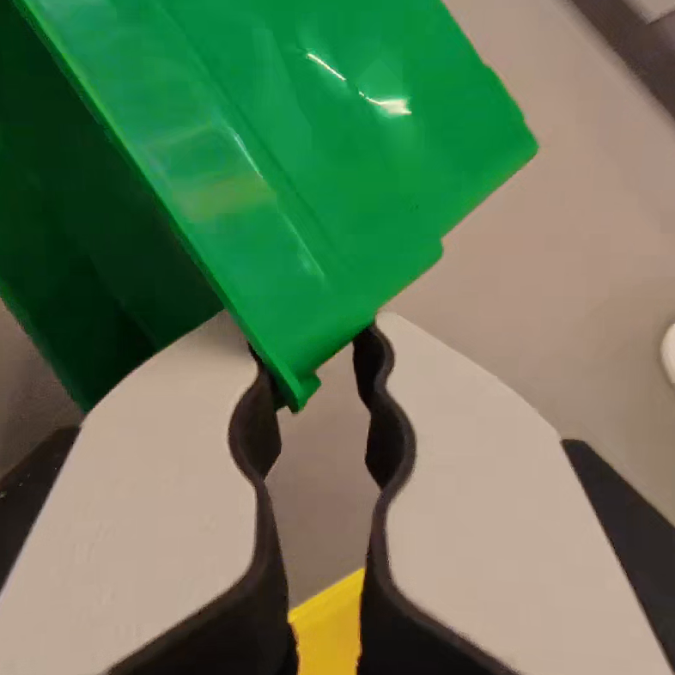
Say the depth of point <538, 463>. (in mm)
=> I'd estimate 89 mm.
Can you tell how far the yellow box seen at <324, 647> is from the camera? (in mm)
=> It's 370 mm away.
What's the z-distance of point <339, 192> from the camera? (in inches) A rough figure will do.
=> I'd estimate 5 in.
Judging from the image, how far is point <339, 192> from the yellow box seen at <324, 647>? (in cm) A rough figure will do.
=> They're about 31 cm apart.
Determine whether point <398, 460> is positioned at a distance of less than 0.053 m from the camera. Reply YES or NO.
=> NO
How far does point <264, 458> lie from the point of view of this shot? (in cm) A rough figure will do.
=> That's 10 cm.
